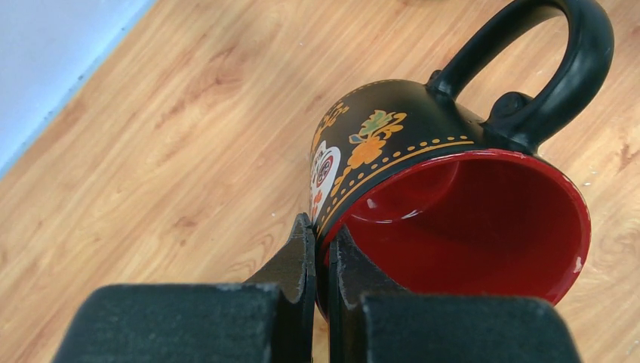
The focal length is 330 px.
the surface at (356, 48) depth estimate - 0.329 m.
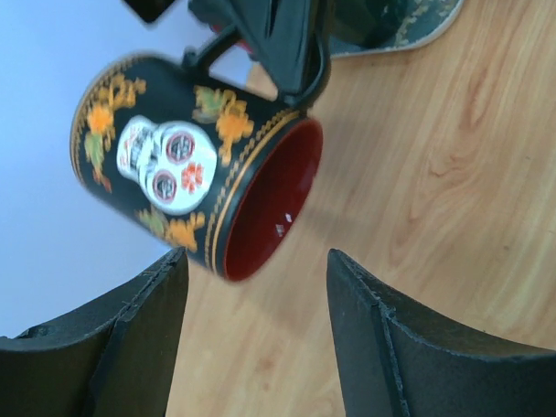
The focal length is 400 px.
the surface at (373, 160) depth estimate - 0.362 m.
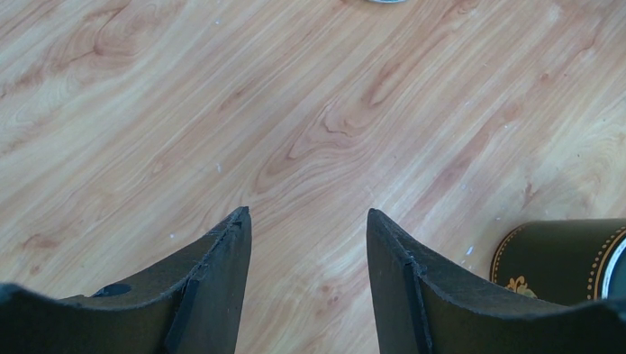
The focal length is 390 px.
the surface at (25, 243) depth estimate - 0.290 m.
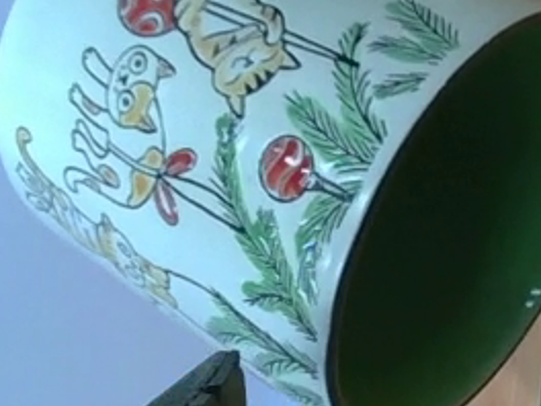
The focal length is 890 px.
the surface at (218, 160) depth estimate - 0.166 m.
